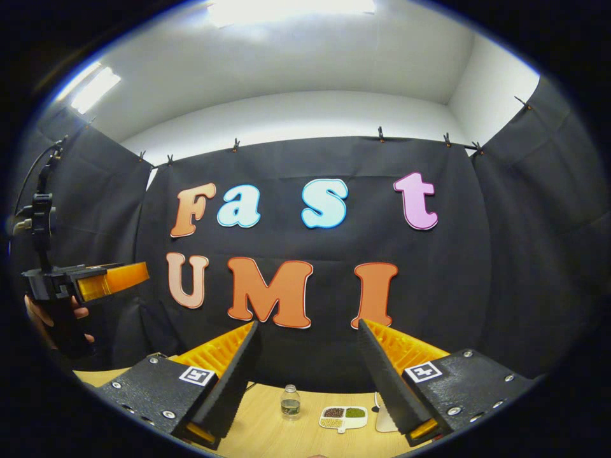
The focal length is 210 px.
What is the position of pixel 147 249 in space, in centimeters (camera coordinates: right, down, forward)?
(-89.3, 10.2, 93.7)

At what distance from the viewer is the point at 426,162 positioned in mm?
696

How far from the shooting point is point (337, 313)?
0.64 meters

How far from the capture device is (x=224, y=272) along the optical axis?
0.78 m

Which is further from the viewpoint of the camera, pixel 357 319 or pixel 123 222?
pixel 123 222

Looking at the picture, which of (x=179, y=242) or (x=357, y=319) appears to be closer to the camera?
(x=357, y=319)

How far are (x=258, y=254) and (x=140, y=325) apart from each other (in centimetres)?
82.5

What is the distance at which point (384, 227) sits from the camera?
67.2 centimetres

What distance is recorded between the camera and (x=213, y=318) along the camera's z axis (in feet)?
2.47

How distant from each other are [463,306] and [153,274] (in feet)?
4.56

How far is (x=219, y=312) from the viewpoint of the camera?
0.75 metres

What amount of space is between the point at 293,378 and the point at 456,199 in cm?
97.2

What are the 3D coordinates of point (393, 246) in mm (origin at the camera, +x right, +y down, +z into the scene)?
(290, 59, 645)

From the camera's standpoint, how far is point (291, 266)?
0.71 m

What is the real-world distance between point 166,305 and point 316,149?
112.2cm

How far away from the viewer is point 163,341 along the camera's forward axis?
74.3cm

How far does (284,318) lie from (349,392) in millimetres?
440

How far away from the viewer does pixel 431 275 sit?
570 mm

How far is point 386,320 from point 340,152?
72.9 cm

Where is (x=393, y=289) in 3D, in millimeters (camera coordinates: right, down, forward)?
(285, 211, 603)
